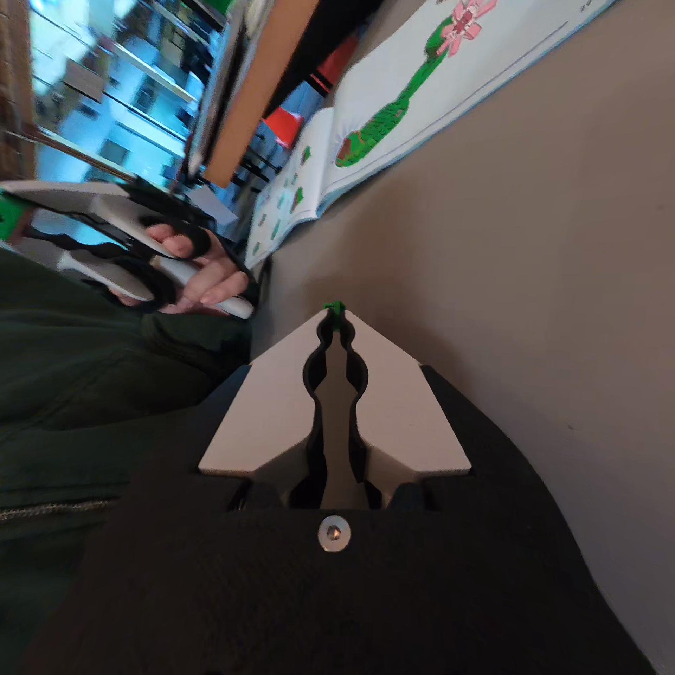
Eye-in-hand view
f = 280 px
The spot at (477,74) or the spot at (636,118), farther from camera?

spot at (477,74)

Where along the depth axis is the spot at (70,280), counting from the camera (centimeters)? A rough figure will do. Number only.

30

How far does the camera sit from the spot at (590,42) (centimeters)? A rough figure will do. Number only.

11

i need the depth for the spot at (447,81)
Give it in centimeters. A rough figure will do. Number only.

16

Assess if the spot at (83,155) is at a larger distance from the camera than the spot at (657,281).

Yes

